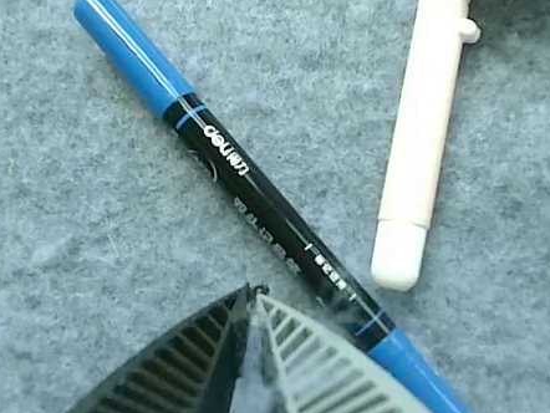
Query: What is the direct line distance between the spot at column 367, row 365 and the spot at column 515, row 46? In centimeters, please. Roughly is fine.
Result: Around 9 cm.
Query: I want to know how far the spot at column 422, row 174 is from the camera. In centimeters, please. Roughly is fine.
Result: Around 13 cm.
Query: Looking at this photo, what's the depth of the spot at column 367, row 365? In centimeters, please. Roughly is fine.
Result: Around 10 cm.
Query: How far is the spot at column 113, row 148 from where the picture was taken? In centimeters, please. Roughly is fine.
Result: Around 15 cm.
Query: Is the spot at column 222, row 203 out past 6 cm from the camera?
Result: Yes.
